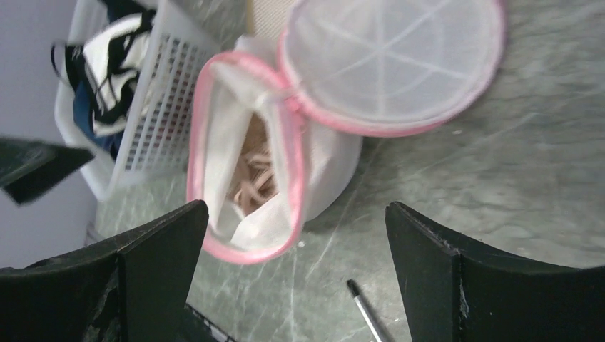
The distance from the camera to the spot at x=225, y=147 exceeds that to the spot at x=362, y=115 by 7.2 cm.
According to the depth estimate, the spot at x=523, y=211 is 19.3 cm from the camera.
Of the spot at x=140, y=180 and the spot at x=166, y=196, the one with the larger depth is the spot at x=166, y=196.
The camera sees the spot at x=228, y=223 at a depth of 28.2 cm.
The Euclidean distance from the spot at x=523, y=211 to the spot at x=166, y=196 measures 45.8 cm.
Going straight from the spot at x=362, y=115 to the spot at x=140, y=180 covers 30.7 cm.
